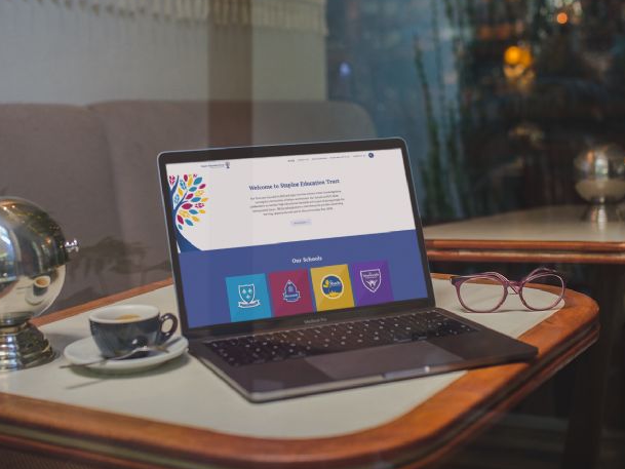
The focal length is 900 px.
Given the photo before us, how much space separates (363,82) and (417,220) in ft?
5.74

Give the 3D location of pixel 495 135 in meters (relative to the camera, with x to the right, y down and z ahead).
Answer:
(0.69, -0.37, 3.35)

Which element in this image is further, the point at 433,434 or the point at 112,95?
the point at 112,95

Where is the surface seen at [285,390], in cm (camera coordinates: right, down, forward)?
(-2, 12, 72)

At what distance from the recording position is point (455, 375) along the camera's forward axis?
0.77 metres

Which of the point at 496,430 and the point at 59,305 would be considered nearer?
the point at 496,430

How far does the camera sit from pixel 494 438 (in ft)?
2.81

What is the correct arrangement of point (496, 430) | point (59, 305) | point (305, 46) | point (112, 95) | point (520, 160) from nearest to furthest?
point (496, 430), point (59, 305), point (112, 95), point (305, 46), point (520, 160)

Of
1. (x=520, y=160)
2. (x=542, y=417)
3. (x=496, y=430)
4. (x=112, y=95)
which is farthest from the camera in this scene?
(x=520, y=160)

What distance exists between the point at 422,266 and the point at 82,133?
2.98 feet

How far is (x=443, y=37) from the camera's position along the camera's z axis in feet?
10.8

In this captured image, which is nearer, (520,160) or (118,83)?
(118,83)

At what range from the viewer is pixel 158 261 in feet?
3.72

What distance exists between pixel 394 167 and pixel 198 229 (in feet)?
0.87

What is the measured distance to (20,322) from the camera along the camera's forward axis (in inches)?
35.1

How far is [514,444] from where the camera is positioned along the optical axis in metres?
1.28

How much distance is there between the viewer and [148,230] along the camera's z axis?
1.56 meters

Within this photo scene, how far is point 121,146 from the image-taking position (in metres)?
1.82

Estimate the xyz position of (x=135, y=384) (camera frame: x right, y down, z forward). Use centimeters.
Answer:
(-15, 13, 79)

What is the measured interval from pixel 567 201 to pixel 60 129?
5.50ft

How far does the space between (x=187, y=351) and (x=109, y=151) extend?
990 mm

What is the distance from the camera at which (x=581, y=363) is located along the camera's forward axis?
1601 millimetres

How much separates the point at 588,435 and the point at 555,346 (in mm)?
911
